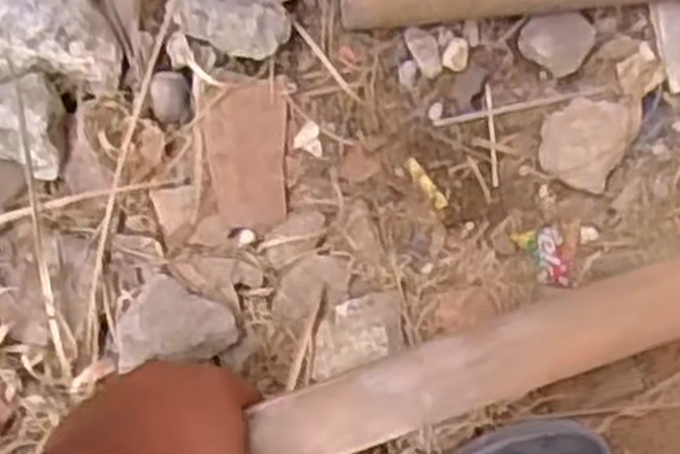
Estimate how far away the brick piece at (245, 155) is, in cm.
58.1
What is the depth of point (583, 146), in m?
0.569
